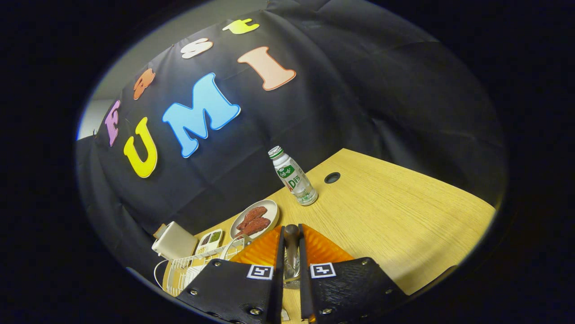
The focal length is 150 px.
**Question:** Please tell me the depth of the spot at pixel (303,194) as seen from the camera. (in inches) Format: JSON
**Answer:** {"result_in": 15.2}

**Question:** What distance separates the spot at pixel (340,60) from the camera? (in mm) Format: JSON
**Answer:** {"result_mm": 434}

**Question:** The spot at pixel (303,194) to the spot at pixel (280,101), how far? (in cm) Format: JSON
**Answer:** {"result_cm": 43.5}

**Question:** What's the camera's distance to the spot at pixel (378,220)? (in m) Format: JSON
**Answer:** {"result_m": 0.228}

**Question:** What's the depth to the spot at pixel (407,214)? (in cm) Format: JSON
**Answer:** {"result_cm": 19.3}

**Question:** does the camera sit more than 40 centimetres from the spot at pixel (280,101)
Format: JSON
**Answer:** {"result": true}

